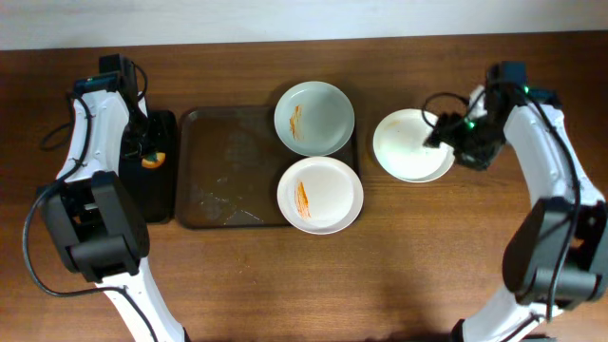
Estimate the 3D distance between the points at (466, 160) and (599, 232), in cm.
31.8
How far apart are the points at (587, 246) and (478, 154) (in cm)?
30.0
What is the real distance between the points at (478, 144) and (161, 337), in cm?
59.1
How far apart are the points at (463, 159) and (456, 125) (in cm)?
6.3
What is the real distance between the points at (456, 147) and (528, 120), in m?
0.20
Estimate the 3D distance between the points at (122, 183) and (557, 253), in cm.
50.5
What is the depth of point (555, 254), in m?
0.47
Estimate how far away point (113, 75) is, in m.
0.66
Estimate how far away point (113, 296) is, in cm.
57.5
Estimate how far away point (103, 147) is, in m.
0.56
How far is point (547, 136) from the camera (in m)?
0.55
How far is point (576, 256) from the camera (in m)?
0.49
